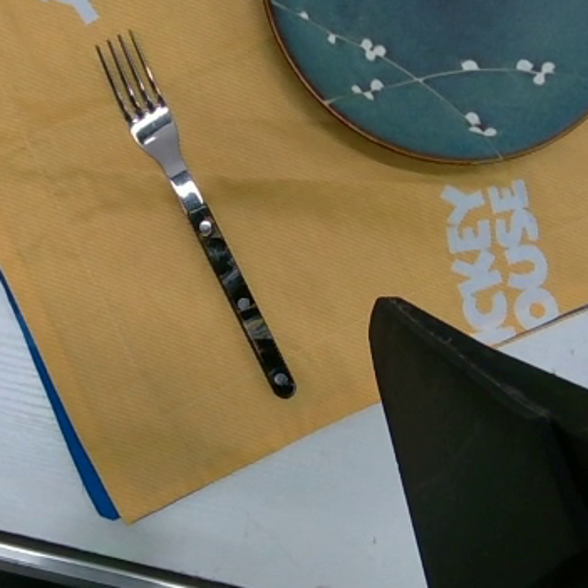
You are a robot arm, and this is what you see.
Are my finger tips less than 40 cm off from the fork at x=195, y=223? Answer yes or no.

yes

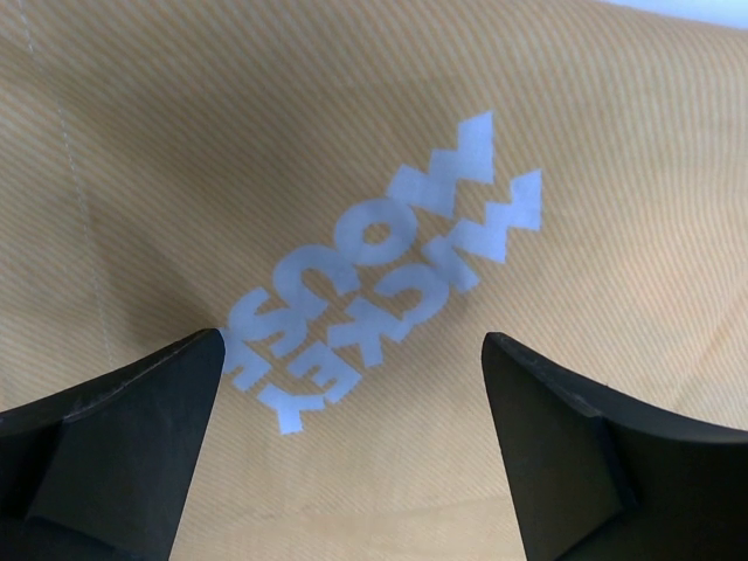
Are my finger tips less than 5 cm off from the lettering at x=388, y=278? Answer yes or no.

yes

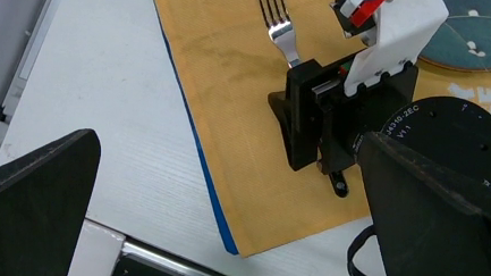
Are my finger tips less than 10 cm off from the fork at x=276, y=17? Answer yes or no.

no

